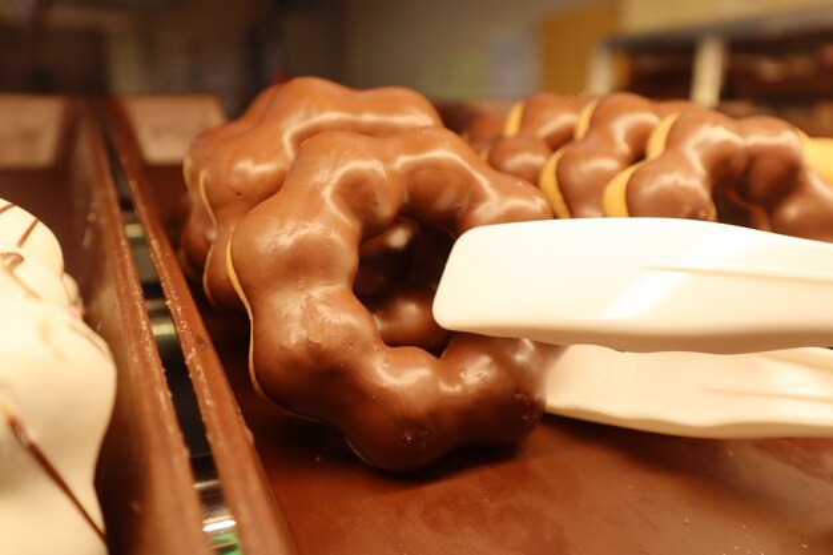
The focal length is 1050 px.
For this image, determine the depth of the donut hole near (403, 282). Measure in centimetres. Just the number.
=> 27.1
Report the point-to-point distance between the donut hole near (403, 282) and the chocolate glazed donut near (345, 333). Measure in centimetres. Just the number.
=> 4.2
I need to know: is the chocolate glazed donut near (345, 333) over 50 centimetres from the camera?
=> no
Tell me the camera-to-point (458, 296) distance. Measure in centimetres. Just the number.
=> 23.8
